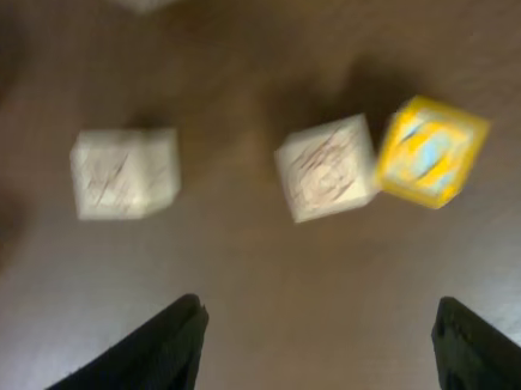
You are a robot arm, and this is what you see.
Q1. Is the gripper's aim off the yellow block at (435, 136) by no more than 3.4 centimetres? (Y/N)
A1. N

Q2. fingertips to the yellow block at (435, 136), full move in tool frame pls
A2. right: 4.4 centimetres, then up: 2.4 centimetres, then forward: 6.5 centimetres

